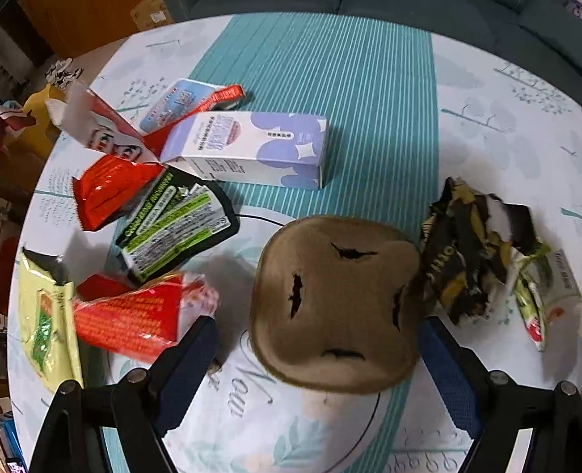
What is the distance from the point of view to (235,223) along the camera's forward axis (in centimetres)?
17.3

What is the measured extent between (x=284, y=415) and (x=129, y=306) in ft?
0.35

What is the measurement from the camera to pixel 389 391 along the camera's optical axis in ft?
0.45

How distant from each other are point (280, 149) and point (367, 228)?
6.4 centimetres

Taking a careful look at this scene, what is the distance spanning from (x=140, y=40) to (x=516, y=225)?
456 mm

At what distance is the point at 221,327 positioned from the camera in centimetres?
15.8

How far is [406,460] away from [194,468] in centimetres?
14.4

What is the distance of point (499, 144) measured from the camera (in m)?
0.17

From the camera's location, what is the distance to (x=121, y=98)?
23.3cm

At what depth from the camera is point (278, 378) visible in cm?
14.3

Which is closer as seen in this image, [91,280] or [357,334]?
[357,334]

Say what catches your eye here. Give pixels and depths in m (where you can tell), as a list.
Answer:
- purple-white carton (254, 149): 0.148 m
- yellow-green bag (44, 323)
- round table (361, 78): 0.200 m
- upturned brown pulp cup tray (334, 301): 0.114 m
- black-green pouch (173, 225): 0.152 m
- crumpled black-yellow wrapper (473, 247): 0.108 m

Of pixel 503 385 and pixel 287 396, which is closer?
pixel 503 385

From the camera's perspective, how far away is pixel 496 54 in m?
0.20

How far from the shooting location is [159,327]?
0.381 ft

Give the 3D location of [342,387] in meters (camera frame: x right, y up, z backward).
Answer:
(0.027, -0.083, -0.133)

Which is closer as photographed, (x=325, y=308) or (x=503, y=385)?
(x=503, y=385)

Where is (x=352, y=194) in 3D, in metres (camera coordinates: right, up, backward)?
(0.039, 0.027, -0.172)
